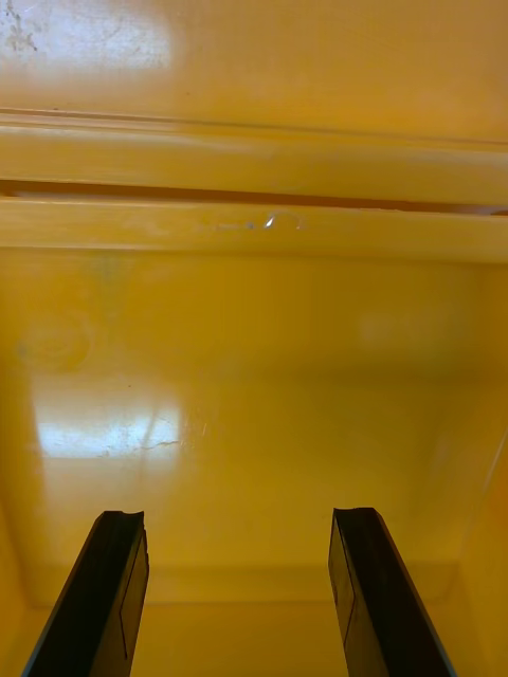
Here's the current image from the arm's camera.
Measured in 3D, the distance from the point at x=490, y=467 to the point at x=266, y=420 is 5.7 inches.
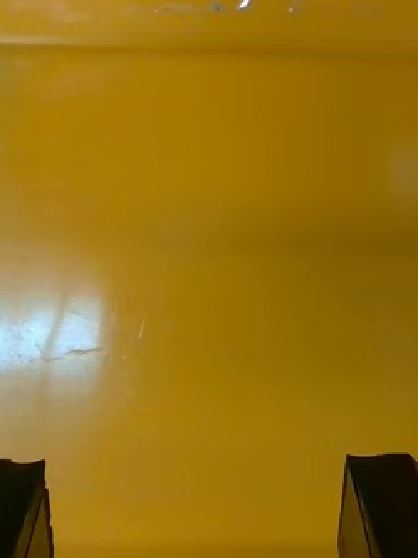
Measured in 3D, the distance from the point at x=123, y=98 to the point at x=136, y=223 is 1.7 inches.
